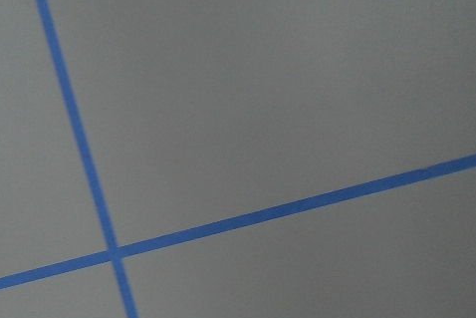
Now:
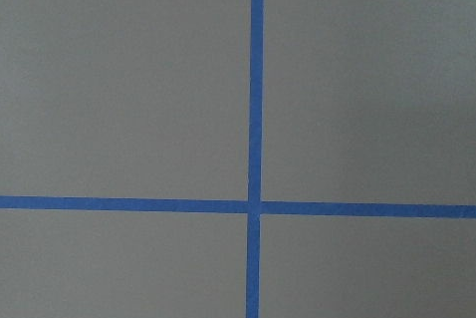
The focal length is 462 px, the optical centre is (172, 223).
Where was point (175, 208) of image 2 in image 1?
[50, 274]
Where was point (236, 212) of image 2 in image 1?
[102, 262]
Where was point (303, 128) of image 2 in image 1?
[135, 174]
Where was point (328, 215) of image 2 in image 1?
[178, 243]
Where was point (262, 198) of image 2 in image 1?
[118, 245]
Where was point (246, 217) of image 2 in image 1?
[111, 264]
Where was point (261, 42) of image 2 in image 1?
[77, 109]
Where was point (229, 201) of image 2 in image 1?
[92, 255]
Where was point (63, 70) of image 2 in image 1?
out of view
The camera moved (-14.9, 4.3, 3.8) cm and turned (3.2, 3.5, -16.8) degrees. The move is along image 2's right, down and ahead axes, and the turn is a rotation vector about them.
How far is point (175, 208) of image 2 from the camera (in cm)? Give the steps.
Match in image 1: (50, 274)
Lens distortion: small
Without the rotation = (50, 274) rotated by (-3.2, -3.5, 16.8) degrees = (5, 258)
Shift in x = 5 - 175 = -170 px
Pixels from centre = 5 - 172 = -167 px
Depth = (focal length · move right - pixels from centre · move ahead) / shift = (462 · (-14.9) - (-167) · 3.8) / (-170) = (-6883.8 - (-634.6)) / (-170) = -6249.2 / (-170) = 36.8 cm
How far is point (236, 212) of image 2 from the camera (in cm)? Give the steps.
Match in image 1: (102, 262)
Lens distortion: small
Without the rotation = (102, 262) rotated by (-3.2, -3.5, 16.8) degrees = (61, 262)
Shift in x = 61 - 236 = -175 px
Pixels from centre = 61 - 172 = -111 px
Depth = (focal length · move right - pixels from centre · move ahead) / shift = (462 · (-14.9) - (-111) · 3.8) / (-175) = (-6883.8 - (-421.8)) / (-175) = -6462 / (-175) = 36.9 cm
